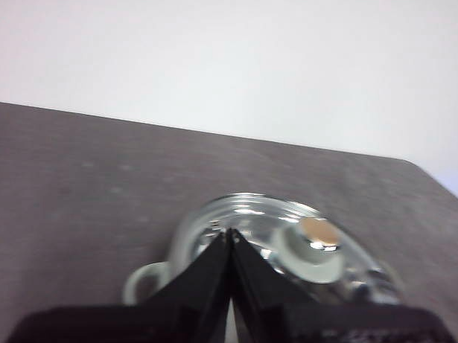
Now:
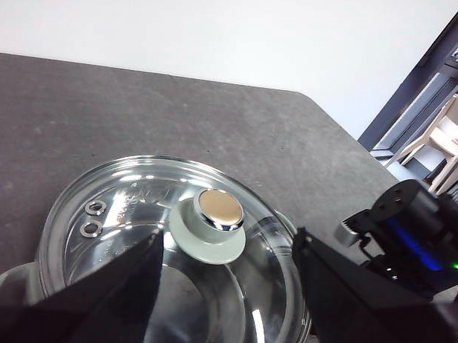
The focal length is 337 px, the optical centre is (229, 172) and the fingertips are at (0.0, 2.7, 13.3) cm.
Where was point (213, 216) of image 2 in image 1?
[311, 237]
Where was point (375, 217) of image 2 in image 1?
out of view
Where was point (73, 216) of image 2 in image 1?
[197, 233]
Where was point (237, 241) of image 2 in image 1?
[333, 265]
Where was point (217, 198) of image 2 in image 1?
[317, 225]
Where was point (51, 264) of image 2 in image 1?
[180, 264]
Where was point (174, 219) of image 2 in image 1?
[279, 242]
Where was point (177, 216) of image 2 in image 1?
[282, 240]
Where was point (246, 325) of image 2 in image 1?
out of view
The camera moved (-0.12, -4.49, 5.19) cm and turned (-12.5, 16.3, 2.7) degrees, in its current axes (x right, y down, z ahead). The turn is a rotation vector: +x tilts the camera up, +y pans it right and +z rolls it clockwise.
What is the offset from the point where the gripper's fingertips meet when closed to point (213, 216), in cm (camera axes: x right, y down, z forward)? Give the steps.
Match in image 1: (311, 237)
Lens distortion: small
Corrected for the turn = (311, 237) rotated by (12.5, -16.3, -2.7) degrees = (214, 160)
Disparity in y = 160 - 216 = -56 px
Pixels from centre = 160 - 172 = -12 px
Depth = (focal length * move down - pixels from centre * move ahead) / disparity = (337 * (-4.49) - (-12) * 5.19) / (-56) = (-1513.13 - (-62.28)) / (-56) = -1450.85 / (-56) = 25.9 cm
Right of the camera = (x - centre x) * depth / focal length = (213 - 229) * 25.9 / 337 = -1.2 cm
Down from the camera = (y - centre y) * depth / focal length = (216 - 172) * 25.9 / 337 = 3.4 cm
Offset = (right, down, depth) - fingertips = (-1.2, 3.4, 25.9) - (0.0, 2.7, 13.3) = (-1.2, 0.7, 12.6) cm
Between the fingers? no
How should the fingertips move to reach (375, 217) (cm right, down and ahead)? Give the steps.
Match in image 1: out of view, so can't triangulate
Depth: about 34.9 cm
Right of the camera = (x - centre x) * depth / focal length = (375 - 229) * 34.9 / 337 = 15.1 cm
Down from the camera = (y - centre y) * depth / focal length = (217 - 172) * 34.9 / 337 = 4.7 cm
Offset = (right, down, depth) - fingertips = (15.1, 4.7, 34.9) - (0.0, 2.7, 13.3) = (15.1, 2.0, 21.6) cm
Between the fingers? no
